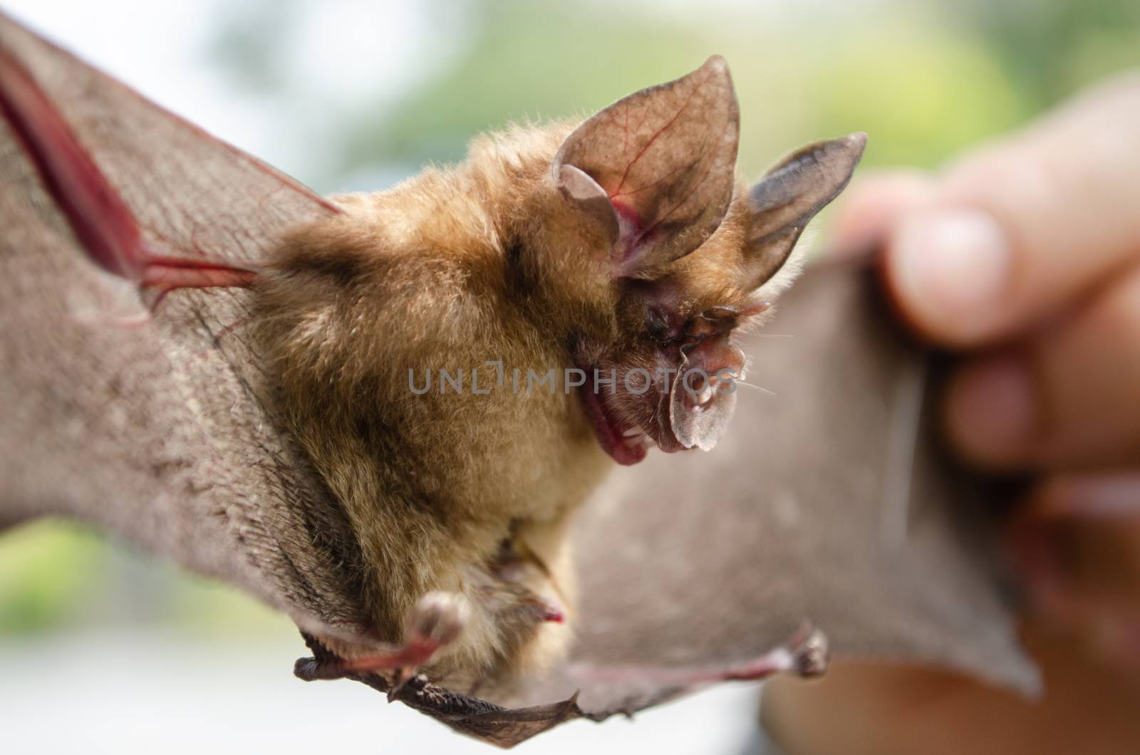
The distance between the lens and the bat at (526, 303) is 4.3 inches.
